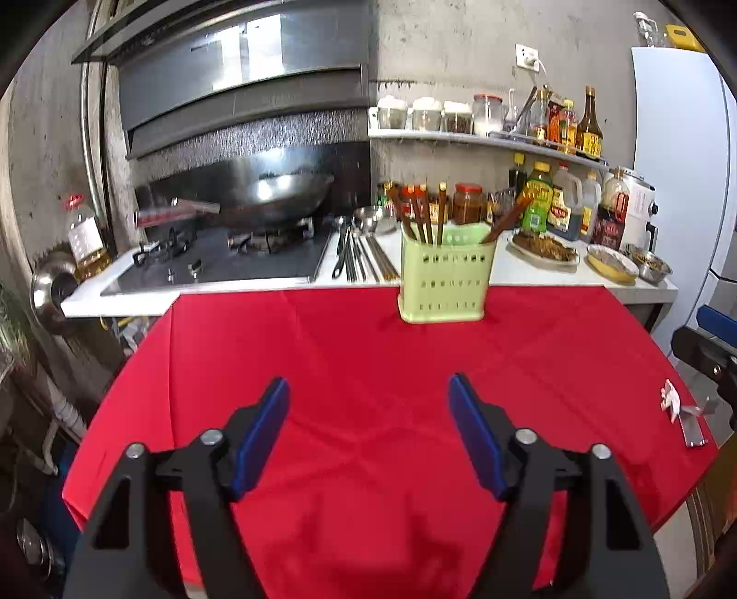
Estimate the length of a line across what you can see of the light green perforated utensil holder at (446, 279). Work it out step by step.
True size ≈ 15.3 cm
Edge pixels: (444, 227), (449, 321)
Apparent size = √((449 - 444)² + (321 - 227)²) = 94 px
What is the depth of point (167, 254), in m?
0.699
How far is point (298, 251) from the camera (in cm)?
67.1
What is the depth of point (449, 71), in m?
0.603
